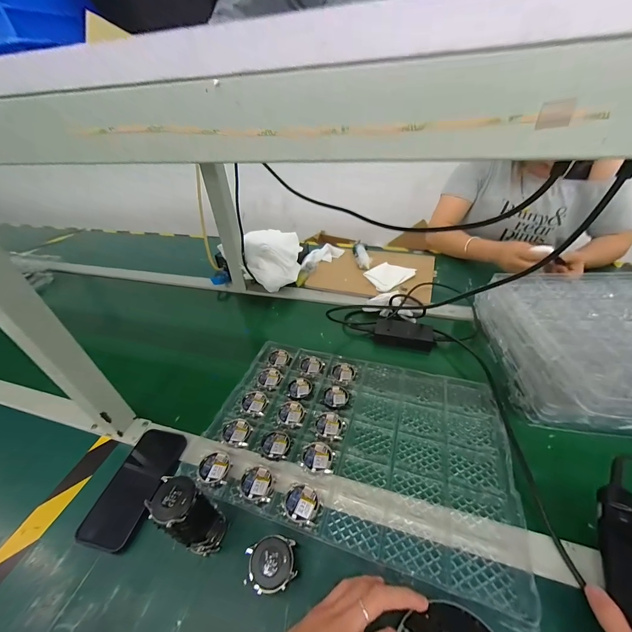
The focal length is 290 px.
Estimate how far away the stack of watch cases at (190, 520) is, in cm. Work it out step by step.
Opposite edges: (158, 486), (219, 547)
Real size across the line of sight ~ 10.0 cm
Apparent size = sqrt((219 - 158)**2 + (547 - 486)**2) = 86 px
Distance from the camera = focal length * real size / apparent size = 290 * 10.0 / 86 = 33.7 cm
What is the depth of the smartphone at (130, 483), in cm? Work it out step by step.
Opposite edges: (171, 432), (95, 547)
Real size across the line of sight ~ 19.6 cm
Apparent size = sqrt((171 - 95)**2 + (547 - 432)**2) = 138 px
Distance from the camera = focal length * real size / apparent size = 290 * 19.6 / 138 = 41.2 cm
